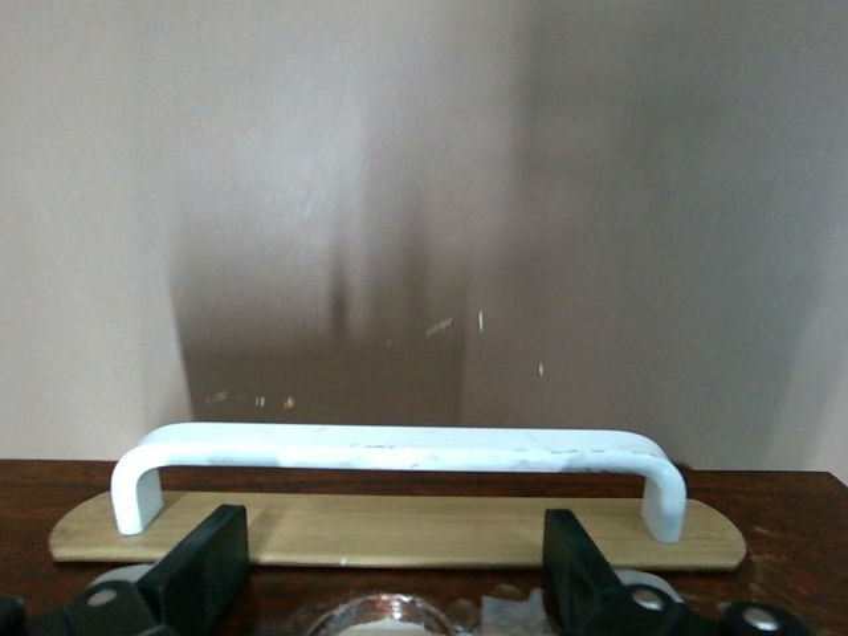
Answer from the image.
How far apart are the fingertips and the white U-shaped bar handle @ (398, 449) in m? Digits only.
0.025
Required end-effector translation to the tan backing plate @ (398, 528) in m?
right: 0.000, then down: 0.009, then forward: 0.012
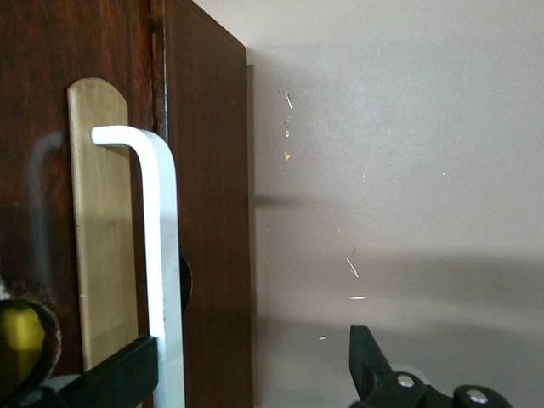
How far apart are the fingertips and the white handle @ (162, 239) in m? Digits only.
0.069
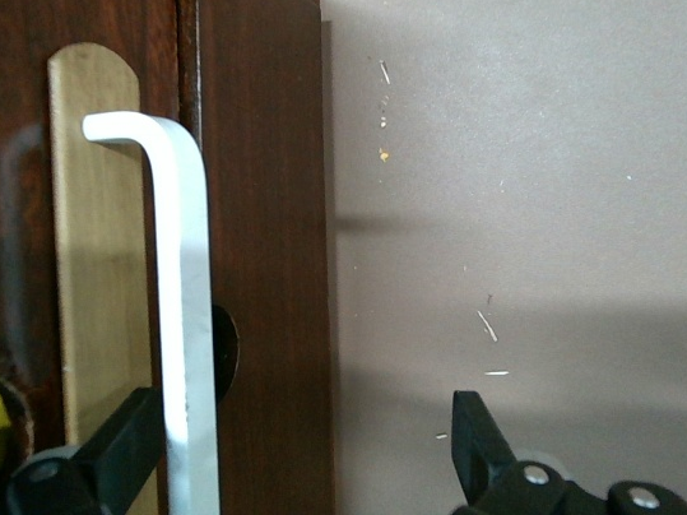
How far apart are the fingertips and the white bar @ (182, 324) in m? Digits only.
0.059
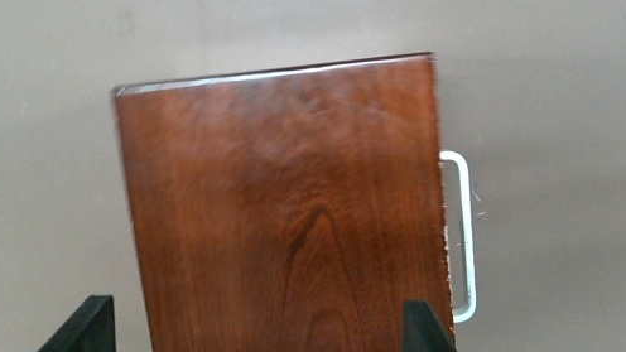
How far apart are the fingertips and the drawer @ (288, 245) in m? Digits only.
0.238
